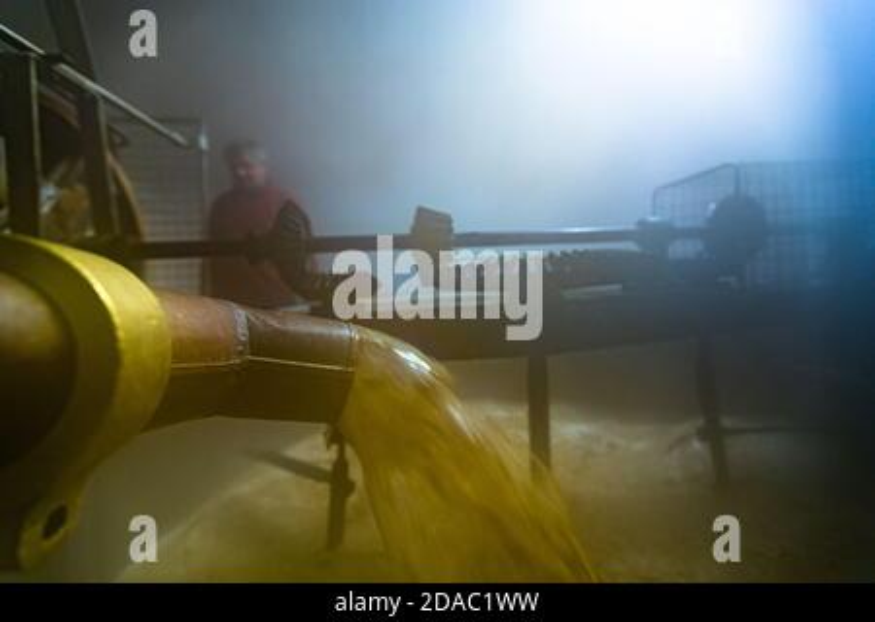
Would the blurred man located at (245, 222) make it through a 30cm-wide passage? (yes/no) no
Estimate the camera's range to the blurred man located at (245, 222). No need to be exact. In this image, the depth of the blurred man located at (245, 222) is roughly 340cm.
